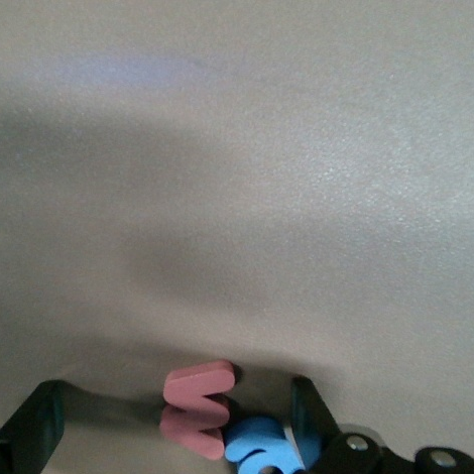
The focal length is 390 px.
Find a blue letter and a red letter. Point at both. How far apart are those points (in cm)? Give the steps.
Blue letter: at (265, 453), depth: about 13.8 cm
Red letter: at (200, 406), depth: about 13.9 cm
Offset across the image: about 2.9 cm
Depth offset = 13.9 - 13.8 = 0.1 cm
Total distance = sqrt(offset across the image^2 + depth offset^2) = sqrt(2.9^2 + 0.1^2) = 2.9 cm
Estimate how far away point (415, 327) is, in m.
0.14
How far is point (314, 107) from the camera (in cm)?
12.6
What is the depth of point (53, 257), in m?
0.14
